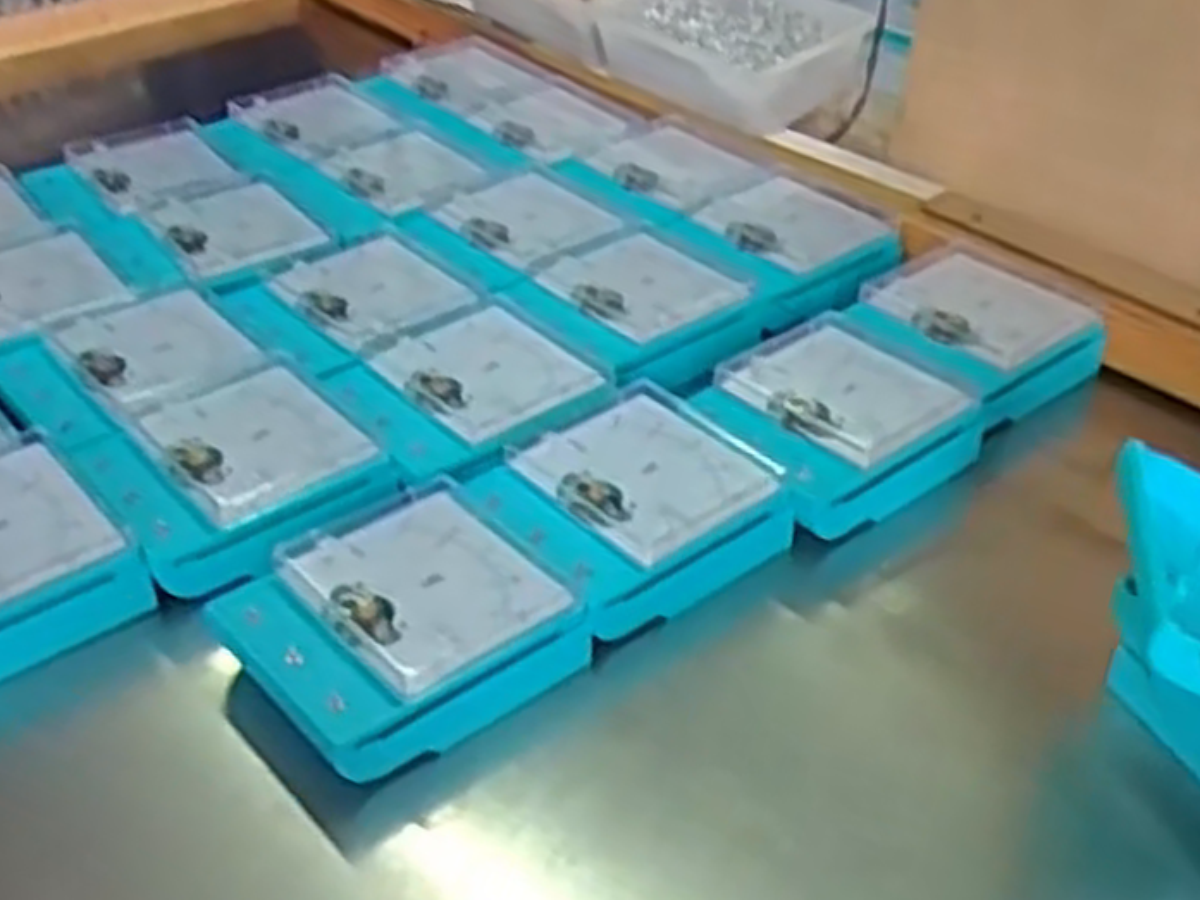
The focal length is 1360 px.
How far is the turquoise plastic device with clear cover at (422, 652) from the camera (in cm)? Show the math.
Edge pixels: (272, 702), (530, 544)
True span ≈ 12.0 cm
Span in pixels = √((530 − 272)² + (702 − 544)²) = 303 px
Depth = focal length × true span ÷ span in pixels = 1360 × 12.0 ÷ 303 = 53.9 cm
